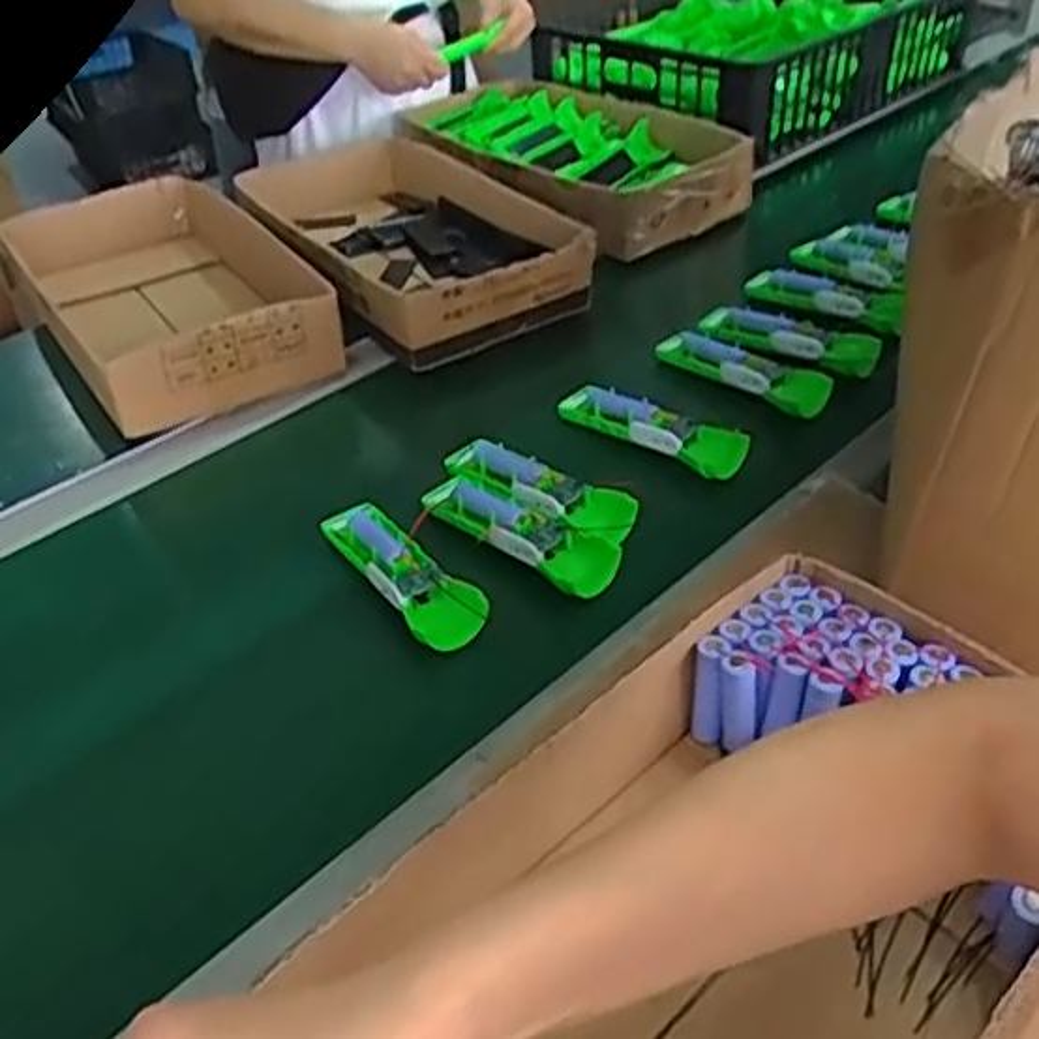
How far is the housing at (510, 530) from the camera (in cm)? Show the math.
Opposite edges: (421, 499), (617, 573)
Actual size ~ 14.8 cm
Size in the image = sqrt((617 - 421)**2 + (573 - 499)**2) = 210 px
Focal length ~ 1040 px
Depth = focal length * actual size / size in the image = 1040 * 14.8 / 210 = 73.3 cm
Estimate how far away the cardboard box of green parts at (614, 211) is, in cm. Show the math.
Opposite edges: (403, 116), (747, 209)
Actual size ~ 38.4 cm
Size in the image = sqrt((747 - 403)**2 + (209 - 116)**2) = 356 px
Depth = focal length * actual size / size in the image = 1040 * 38.4 / 356 = 112.2 cm
